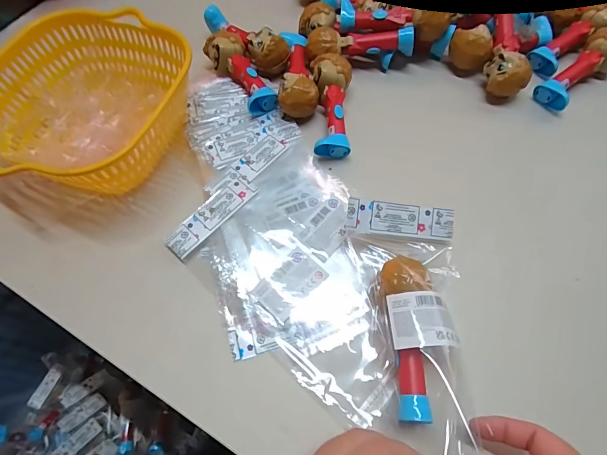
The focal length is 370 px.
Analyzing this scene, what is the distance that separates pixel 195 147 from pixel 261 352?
0.22 m

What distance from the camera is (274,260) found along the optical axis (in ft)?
1.11

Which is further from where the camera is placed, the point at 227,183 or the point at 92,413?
the point at 92,413

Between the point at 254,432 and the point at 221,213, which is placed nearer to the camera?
the point at 254,432

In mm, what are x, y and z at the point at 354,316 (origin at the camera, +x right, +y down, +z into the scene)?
(44, 77, 325)

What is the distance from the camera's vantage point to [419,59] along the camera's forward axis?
18.34 inches

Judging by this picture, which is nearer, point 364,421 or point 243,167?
point 364,421

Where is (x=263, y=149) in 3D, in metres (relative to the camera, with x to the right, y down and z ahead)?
(-0.043, -0.083, 0.400)

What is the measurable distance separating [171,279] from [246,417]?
13.8 cm

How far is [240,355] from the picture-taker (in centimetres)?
31.3

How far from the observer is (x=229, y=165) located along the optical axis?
1.273 feet

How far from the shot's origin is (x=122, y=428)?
2.319 feet

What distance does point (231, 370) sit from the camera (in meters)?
0.31

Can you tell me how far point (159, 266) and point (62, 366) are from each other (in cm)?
77.1

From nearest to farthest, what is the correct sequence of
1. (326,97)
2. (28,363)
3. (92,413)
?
(326,97)
(92,413)
(28,363)

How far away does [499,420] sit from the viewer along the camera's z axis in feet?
0.84

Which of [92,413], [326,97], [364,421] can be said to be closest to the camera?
[364,421]

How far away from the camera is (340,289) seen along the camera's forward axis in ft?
1.10

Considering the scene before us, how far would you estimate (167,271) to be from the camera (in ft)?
1.15

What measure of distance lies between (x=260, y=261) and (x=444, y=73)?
324mm

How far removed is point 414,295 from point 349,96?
0.26m

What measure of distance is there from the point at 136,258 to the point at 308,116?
0.23 m

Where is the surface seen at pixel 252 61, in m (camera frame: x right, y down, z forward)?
(-0.061, -0.199, 0.450)
